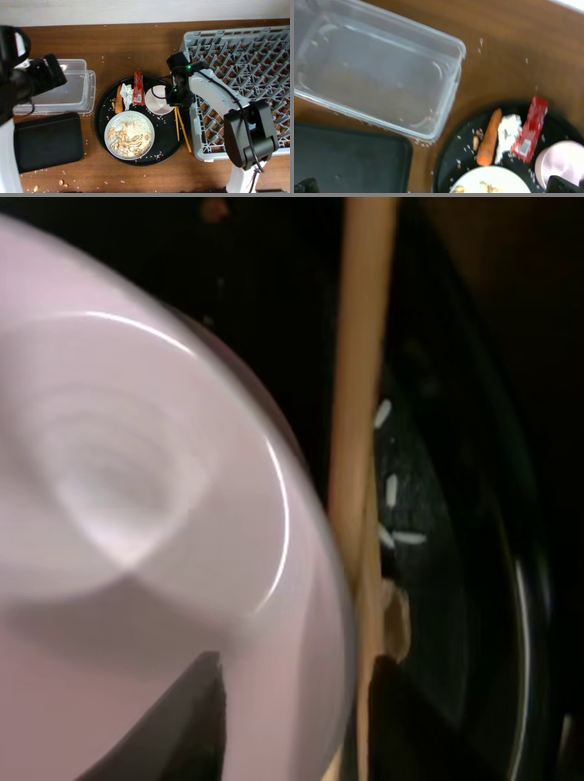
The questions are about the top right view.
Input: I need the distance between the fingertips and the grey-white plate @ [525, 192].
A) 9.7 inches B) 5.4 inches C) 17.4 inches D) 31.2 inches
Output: C
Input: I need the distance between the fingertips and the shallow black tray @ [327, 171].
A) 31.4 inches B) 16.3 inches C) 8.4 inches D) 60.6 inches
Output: B
